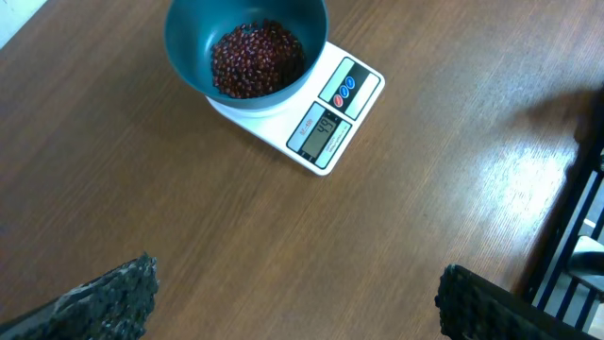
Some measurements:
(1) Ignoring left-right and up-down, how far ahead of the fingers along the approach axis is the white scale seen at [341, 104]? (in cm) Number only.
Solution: 30.8
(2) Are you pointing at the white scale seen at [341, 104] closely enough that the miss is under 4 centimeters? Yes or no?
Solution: No
